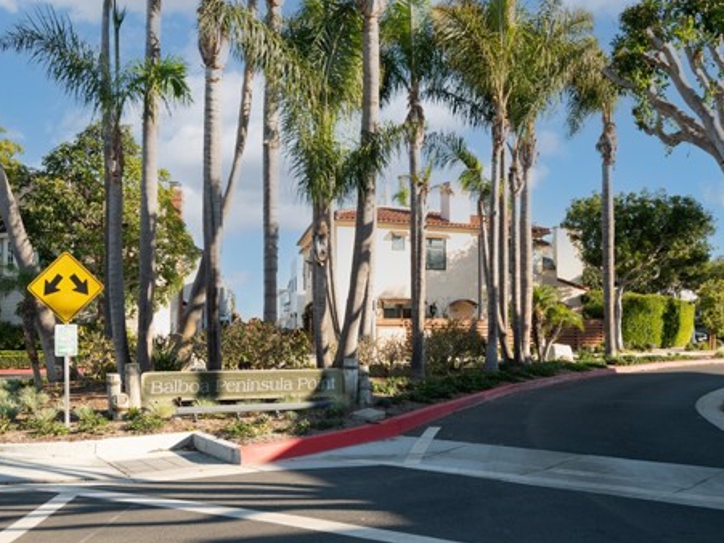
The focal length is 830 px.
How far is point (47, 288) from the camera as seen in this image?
13330 millimetres

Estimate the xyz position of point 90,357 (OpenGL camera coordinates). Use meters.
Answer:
(-6.48, -2.05, -19.66)

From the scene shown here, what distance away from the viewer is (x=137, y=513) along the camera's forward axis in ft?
27.4

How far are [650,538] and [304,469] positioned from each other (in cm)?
483

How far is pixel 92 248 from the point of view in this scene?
3132 cm

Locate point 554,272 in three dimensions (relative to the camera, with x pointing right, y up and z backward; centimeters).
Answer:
(1164, -4, -5058)

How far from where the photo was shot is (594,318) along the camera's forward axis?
139ft

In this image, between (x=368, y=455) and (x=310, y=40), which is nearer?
(x=368, y=455)

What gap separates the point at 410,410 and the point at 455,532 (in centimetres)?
791

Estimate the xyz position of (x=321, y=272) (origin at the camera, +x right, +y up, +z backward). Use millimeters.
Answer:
(-943, -17, -19392)

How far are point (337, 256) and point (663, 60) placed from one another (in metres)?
24.0

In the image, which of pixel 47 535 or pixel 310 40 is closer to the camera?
pixel 47 535

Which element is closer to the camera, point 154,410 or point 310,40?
point 154,410

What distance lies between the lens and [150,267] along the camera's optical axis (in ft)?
52.5

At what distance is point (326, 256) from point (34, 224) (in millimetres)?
17230

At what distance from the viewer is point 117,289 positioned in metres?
15.9

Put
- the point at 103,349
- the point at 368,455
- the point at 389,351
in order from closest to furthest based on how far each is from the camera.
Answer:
the point at 368,455
the point at 103,349
the point at 389,351

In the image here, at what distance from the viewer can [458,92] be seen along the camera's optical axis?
2395cm

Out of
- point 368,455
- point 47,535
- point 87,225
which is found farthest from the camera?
point 87,225

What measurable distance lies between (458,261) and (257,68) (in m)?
27.1

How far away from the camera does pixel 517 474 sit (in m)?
10.5

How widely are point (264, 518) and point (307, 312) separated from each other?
76.8 ft

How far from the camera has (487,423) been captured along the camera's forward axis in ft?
48.6
